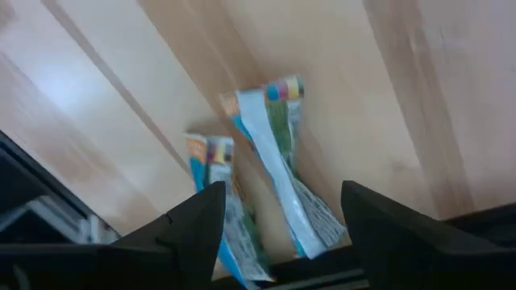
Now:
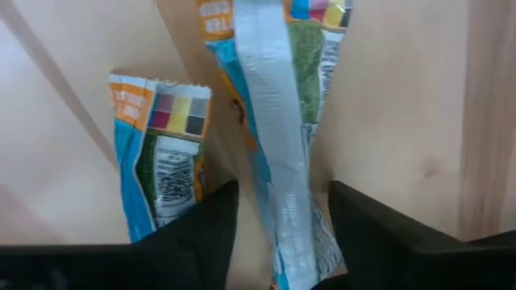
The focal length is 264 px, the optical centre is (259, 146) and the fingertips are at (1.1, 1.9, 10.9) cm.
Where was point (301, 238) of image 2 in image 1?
[301, 217]
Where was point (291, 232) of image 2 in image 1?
[294, 213]
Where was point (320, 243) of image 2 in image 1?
[320, 220]
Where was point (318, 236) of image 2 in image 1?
[317, 215]
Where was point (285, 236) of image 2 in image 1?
[291, 216]
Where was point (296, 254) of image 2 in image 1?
[302, 227]
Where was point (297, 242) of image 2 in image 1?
[299, 220]
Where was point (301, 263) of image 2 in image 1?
[305, 231]
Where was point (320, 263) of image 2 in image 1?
[320, 233]
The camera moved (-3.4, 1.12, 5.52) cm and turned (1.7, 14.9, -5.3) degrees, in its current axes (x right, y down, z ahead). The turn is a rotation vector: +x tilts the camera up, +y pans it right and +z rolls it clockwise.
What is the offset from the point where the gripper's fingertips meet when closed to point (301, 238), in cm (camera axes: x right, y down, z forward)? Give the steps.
Match in image 1: (301, 217)
Lens distortion: small
With the camera's turn undone = (301, 217) rotated by (-1.7, -14.9, 5.3) degrees = (225, 226)
Disparity in x = 225 - 301 = -76 px
Pixels from centre = 225 - 259 = -34 px
Depth = (focal length · move right - pixels from centre · move ahead) / disparity = (264 · (-3.4) - (-34) · 5.52) / (-76) = (-897.6 - (-187.68)) / (-76) = -709.92 / (-76) = 9.3 cm
Right of the camera = (x - centre x) · depth / focal length = (301 - 259) · 9.3 / 264 = 1.5 cm
Down from the camera = (y - centre y) · depth / focal length = (238 - 146) · 9.3 / 264 = 3.2 cm
From the fingertips = (right, down, depth) - fingertips = (1.5, 3.2, 9.3) - (1.1, 1.9, 10.9) = (0.4, 1.3, -1.6) cm
Between the fingers? yes
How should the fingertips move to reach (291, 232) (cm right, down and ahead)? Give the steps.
Match in image 1: (294, 213)
Lens distortion: small
With the camera's turn undone = (294, 213) rotated by (-1.7, -14.9, 5.3) degrees = (218, 221)
Disparity in x = 218 - 291 = -73 px
Pixels from centre = 218 - 259 = -41 px
Depth = (focal length · move right - pixels from centre · move ahead) / disparity = (264 · (-3.4) - (-41) · 5.52) / (-73) = (-897.6 - (-226.32)) / (-73) = -671.28 / (-73) = 9.2 cm
Right of the camera = (x - centre x) · depth / focal length = (291 - 259) · 9.2 / 264 = 1.1 cm
Down from the camera = (y - centre y) · depth / focal length = (232 - 146) · 9.2 / 264 = 3.0 cm
From the fingertips = (right, down, depth) - fingertips = (1.1, 3.0, 9.2) - (1.1, 1.9, 10.9) = (0.0, 1.1, -1.7) cm
Between the fingers? yes
